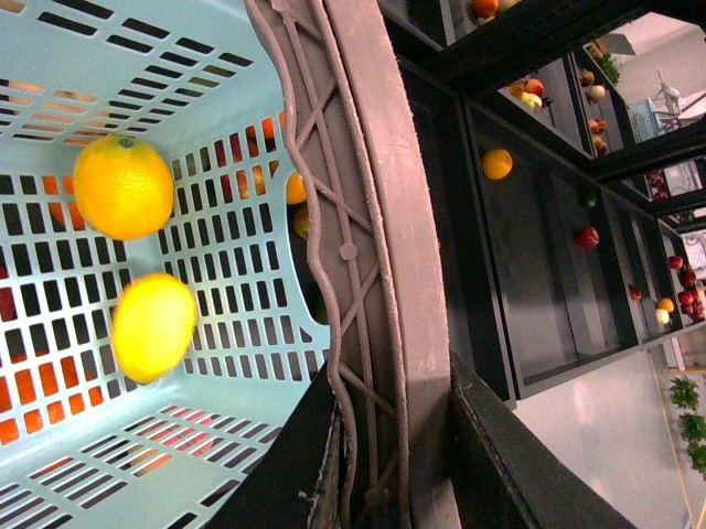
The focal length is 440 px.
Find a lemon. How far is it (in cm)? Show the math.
Position in the image: (152, 327)
Endpoints: (127, 376), (176, 278)
Size in the image = √((176 − 127)² + (376 − 278)²) = 110 px
Actual size ≈ 7.7 cm
Depth = focal length × actual size / size in the image = 440 × 7.7 / 110 = 30.8 cm
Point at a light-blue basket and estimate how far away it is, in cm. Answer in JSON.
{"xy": [66, 66], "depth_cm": 22.8}
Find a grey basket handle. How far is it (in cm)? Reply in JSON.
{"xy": [380, 287], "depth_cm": 8.1}
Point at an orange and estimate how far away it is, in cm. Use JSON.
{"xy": [122, 185], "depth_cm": 28.2}
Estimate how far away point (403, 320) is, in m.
0.079
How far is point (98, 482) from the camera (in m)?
0.256
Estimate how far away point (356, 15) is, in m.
0.082
